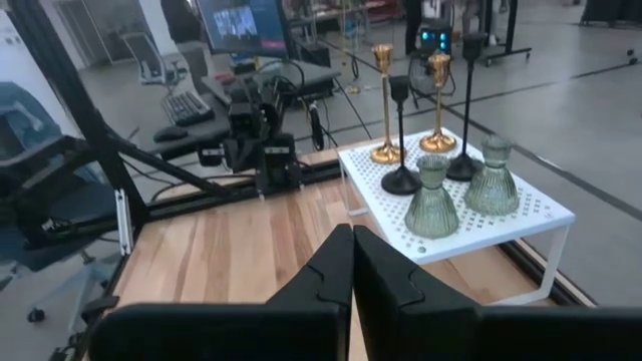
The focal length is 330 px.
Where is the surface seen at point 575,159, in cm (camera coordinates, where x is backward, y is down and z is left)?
(-225.5, -15.8, -177.3)

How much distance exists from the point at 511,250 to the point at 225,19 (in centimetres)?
121.6

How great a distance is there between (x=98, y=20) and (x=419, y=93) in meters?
3.822

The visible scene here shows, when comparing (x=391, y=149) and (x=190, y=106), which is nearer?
(x=391, y=149)

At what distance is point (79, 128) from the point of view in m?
0.676

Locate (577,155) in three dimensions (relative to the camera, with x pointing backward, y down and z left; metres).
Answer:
(-2.299, -0.190, -1.822)

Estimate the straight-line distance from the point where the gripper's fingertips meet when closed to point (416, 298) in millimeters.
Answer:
51

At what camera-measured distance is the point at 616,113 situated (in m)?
2.735

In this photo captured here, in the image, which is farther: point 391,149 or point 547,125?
point 547,125

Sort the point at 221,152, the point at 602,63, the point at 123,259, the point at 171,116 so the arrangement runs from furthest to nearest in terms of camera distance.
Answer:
the point at 602,63
the point at 171,116
the point at 123,259
the point at 221,152

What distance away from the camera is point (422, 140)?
0.624 m

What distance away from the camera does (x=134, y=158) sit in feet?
2.404

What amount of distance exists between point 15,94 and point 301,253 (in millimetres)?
1760

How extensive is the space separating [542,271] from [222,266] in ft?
1.834

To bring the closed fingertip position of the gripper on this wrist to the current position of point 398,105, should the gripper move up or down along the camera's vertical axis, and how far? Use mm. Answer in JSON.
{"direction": "up", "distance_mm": 125}

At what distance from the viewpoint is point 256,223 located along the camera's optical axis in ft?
2.459

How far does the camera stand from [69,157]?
0.850 m

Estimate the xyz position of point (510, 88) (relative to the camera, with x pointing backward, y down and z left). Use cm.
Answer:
(-356.1, -103.5, -207.4)

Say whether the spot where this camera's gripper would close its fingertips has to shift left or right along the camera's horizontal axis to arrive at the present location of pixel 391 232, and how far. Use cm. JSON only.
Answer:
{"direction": "right", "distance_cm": 8.1}

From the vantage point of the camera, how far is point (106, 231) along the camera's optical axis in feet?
2.647

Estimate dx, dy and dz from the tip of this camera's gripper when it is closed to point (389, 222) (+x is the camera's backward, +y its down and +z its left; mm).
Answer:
(-335, 36, -82)

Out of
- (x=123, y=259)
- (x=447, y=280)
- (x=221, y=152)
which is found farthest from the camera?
(x=123, y=259)

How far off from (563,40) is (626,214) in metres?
4.258

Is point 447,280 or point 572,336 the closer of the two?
point 572,336

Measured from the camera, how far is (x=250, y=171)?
966 mm

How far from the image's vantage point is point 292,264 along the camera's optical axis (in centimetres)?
62.1

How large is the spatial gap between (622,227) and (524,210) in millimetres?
1829
